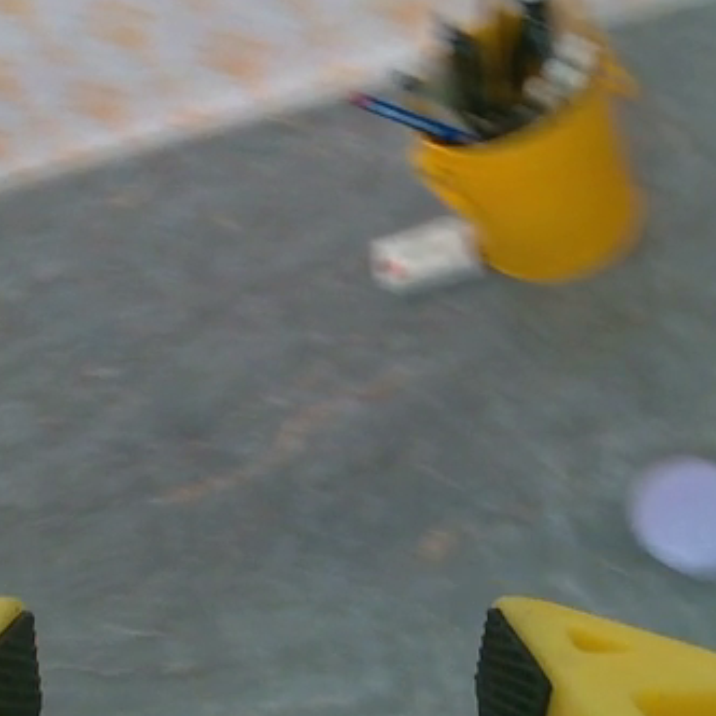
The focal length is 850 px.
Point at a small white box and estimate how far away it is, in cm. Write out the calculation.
Pixel: (430, 255)
Endpoints: (416, 229), (432, 287)
Span in pixels = √((432 - 416)² + (287 - 229)²) = 60 px
Physical span ≈ 3.8 cm
Distance from the camera = focal length × physical span / span in pixels = 850 × 3.8 / 60 = 53.8 cm
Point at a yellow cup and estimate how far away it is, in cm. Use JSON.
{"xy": [551, 197], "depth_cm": 41.4}
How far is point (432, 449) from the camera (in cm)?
45.3
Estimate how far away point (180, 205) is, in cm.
66.5
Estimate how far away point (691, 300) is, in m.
0.424
